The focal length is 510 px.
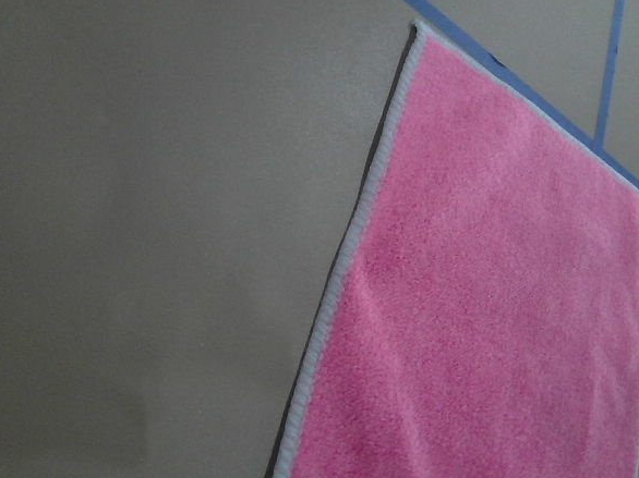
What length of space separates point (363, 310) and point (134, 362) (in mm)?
98

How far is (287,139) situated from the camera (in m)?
0.219

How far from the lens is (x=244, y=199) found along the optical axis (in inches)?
8.13

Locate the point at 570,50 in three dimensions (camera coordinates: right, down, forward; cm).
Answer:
(16.1, -12.1, 32.6)

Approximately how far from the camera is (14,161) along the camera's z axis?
0.548 feet

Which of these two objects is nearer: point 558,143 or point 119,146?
point 119,146

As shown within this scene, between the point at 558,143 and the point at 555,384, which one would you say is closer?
the point at 555,384

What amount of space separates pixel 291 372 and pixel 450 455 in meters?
0.095

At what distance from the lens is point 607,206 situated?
1.059 feet

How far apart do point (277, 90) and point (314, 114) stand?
2.0 centimetres

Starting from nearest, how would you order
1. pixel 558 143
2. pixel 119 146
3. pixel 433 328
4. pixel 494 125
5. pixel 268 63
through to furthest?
pixel 119 146, pixel 268 63, pixel 433 328, pixel 494 125, pixel 558 143

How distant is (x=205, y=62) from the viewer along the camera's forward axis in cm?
20.3

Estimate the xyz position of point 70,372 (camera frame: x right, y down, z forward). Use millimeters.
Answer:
(-84, 45, 169)

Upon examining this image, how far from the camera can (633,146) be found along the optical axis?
350 mm

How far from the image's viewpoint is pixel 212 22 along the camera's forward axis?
0.677 ft

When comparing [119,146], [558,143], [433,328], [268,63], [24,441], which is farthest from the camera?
[558,143]

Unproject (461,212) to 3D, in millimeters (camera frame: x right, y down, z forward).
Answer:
(73, -13, 261)

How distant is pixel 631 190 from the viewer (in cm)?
33.8

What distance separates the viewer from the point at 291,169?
0.218 meters

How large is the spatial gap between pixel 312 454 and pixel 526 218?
17.3 centimetres

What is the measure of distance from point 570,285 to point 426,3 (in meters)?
0.178

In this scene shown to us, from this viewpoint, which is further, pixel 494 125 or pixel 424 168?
pixel 494 125
